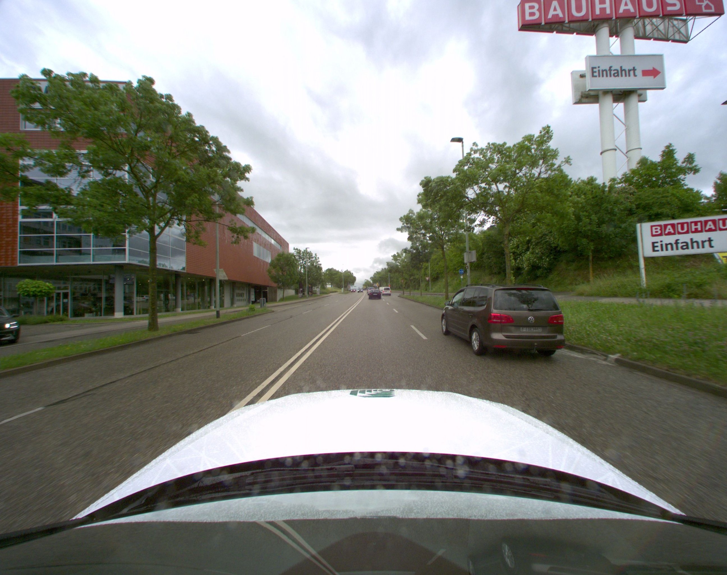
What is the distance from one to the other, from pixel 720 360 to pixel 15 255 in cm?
3457

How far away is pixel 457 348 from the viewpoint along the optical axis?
663 centimetres

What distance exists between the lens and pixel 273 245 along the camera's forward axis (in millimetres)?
63584

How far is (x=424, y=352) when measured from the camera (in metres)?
6.34

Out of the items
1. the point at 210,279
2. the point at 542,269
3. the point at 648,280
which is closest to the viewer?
the point at 648,280

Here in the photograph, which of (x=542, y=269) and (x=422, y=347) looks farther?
(x=542, y=269)

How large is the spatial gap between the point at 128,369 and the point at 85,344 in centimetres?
435

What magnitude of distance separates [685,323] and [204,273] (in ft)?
119

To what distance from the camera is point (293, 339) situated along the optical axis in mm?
8465

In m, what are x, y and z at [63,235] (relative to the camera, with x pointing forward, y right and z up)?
(19.93, -22.35, 3.62)

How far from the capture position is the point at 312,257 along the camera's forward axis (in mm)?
60568

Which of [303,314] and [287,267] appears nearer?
[303,314]

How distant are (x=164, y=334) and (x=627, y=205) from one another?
2920cm

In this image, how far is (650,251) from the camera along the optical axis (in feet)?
38.9

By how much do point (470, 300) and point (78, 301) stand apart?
1550 inches

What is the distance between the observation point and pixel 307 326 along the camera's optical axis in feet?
37.4

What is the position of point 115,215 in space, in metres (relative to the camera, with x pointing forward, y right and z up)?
(9.54, -8.90, 2.44)

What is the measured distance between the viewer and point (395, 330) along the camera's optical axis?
9.73 meters

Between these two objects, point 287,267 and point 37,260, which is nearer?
point 37,260

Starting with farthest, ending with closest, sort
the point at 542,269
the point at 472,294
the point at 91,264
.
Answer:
1. the point at 542,269
2. the point at 91,264
3. the point at 472,294

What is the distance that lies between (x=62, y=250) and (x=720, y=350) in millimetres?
32146

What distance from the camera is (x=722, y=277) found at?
9.82 meters

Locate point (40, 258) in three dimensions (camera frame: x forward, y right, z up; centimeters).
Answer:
(2053, -2474, 206)
